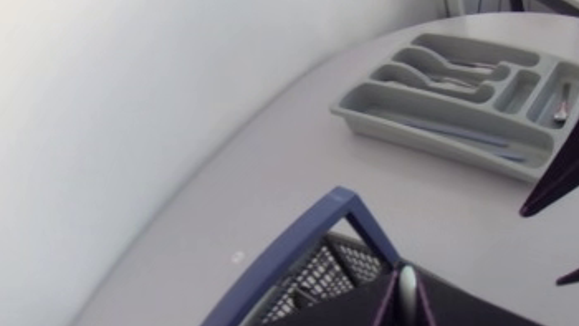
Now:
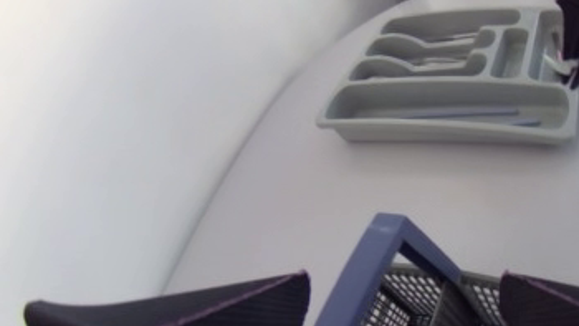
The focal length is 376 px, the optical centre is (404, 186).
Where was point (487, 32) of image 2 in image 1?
[503, 67]
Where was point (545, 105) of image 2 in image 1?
[534, 145]
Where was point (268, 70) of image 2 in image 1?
[303, 49]
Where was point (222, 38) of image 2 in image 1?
[268, 9]
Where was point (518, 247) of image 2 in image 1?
[469, 262]
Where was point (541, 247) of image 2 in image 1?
[489, 268]
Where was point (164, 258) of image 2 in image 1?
[161, 191]
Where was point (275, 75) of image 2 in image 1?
[308, 55]
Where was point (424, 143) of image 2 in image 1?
[418, 151]
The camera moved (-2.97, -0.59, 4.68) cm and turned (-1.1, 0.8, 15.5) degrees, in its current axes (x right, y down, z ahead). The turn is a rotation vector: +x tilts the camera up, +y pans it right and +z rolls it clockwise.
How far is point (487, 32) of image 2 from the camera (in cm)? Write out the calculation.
Same point in image 1: (503, 67)
Lens distortion: too large to triangulate
Depth ≈ 53.1 cm
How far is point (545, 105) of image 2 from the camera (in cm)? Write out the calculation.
Same point in image 1: (534, 145)
Lens distortion: too large to triangulate
Depth ≈ 44.6 cm
